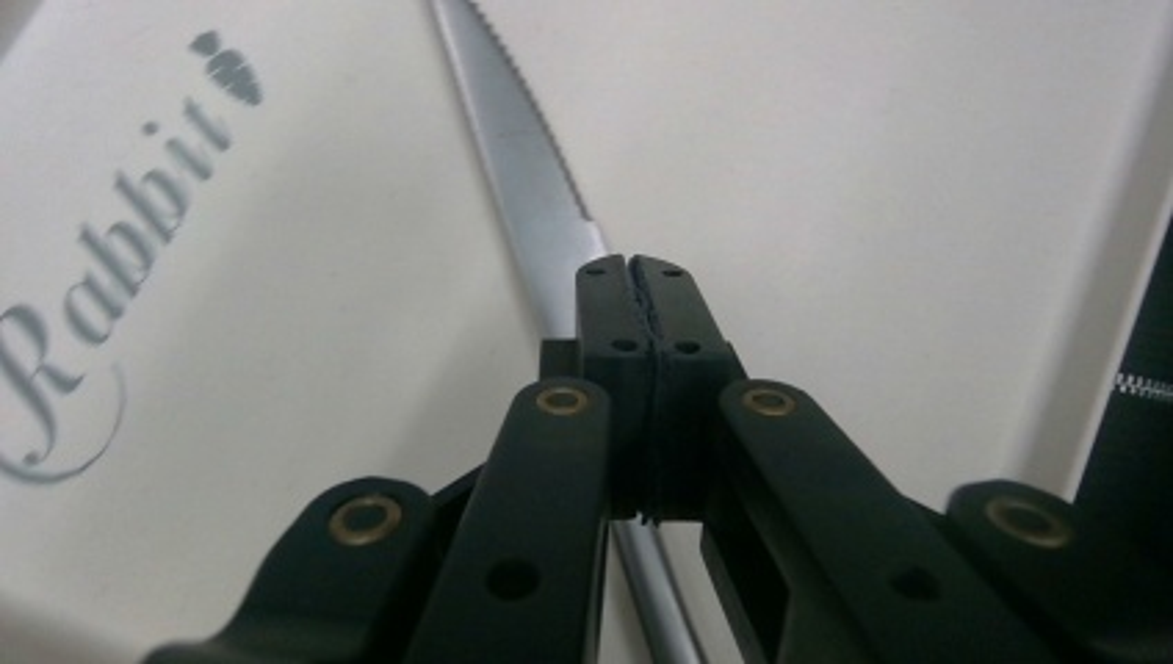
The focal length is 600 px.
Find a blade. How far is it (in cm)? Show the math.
Pixel: (554, 239)
Endpoints: (487, 175), (554, 148)
Size in the image = √((554 − 487)² + (175 − 148)²) = 72 px
Physical size ≈ 1.7 cm
Distance = focal length × physical size / size in the image = 600 × 1.7 / 72 = 14.2 cm
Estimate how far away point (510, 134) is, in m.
0.144
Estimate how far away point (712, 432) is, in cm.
7.6
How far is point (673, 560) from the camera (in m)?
0.132
